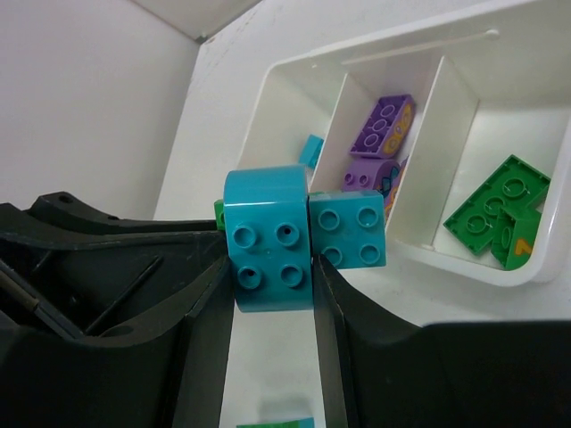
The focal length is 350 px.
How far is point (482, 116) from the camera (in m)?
0.264
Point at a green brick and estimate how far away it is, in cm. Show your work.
Pixel: (516, 186)
Edges: (462, 242), (534, 169)
Size in the image = sqrt((534 - 462)^2 + (242 - 169)^2) = 103 px
True size: about 6.3 cm
Depth = focal length * true size / size in the image = 350 * 6.3 / 103 = 21.4 cm
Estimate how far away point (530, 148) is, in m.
0.234
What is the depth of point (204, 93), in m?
0.695
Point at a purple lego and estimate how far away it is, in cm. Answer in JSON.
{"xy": [384, 133], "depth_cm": 30.0}
